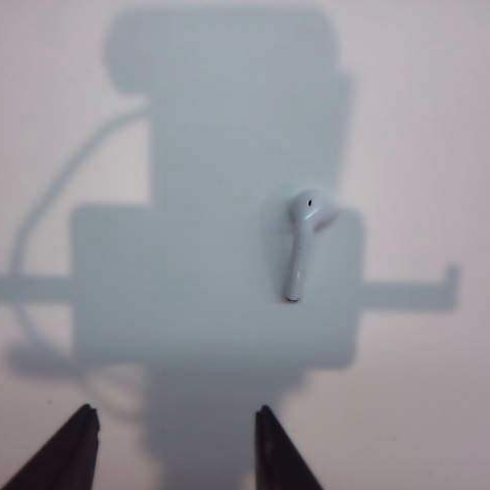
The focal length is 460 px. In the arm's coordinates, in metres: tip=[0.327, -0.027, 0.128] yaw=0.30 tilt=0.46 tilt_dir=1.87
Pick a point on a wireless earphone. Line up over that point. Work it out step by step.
Wireless earphone: pixel (312, 211)
Going straight down, the gripper lands at: (203, 313)
Error right in the picture ≈ 0.042 m
Error up in the picture ≈ 0.042 m
Picture right, in the arm's axes = (cos(yaw), sin(yaw)) = (cos(0.30), sin(0.30)) = (0.955, 0.296)
Picture up, in the arm's axes = (-sin(yaw), cos(yaw)) = (-0.296, 0.955)
Move = error right × picture right + error up × picture up = 0.042 × (0.955, 0.296) + 0.042 × (-0.296, 0.955) = (0.028, 0.053) m
Goal = tip + move = (0.327, -0.027) + (0.028, 0.053) = (0.355, 0.026) m
Distance to move = √(0.028² + 0.053²) = 0.060 m
Already lined up (within 0.02 m)? 0.060 ≥ 0.02, so no
